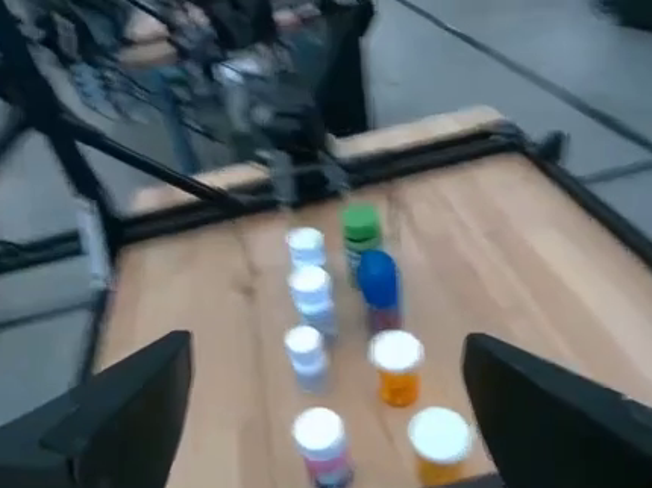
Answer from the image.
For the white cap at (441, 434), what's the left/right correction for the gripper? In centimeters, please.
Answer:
Around 11.0 cm right.
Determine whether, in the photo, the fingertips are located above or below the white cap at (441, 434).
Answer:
The fingertips appear above the white cap at (441, 434) in the photo.
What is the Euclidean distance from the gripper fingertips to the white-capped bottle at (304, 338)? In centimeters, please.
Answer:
The white-capped bottle at (304, 338) is 37.3 cm away.
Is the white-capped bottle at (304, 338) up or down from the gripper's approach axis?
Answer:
The gripper should go down.
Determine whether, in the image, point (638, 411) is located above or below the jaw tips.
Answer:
Point (638, 411) appears below the jaw tips in the image.
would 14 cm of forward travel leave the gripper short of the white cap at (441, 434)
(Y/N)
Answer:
Y
